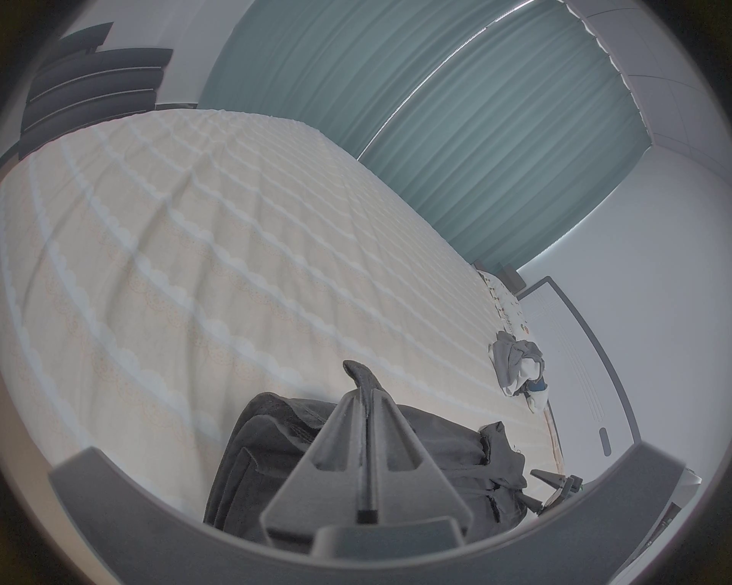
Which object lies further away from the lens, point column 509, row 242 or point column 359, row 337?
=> Point column 509, row 242.
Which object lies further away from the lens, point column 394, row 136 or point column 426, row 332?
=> Point column 394, row 136.
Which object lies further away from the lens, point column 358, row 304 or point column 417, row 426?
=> Point column 358, row 304.
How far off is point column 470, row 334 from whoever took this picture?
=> 55.7 cm.
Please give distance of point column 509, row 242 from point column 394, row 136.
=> 131.2 cm.
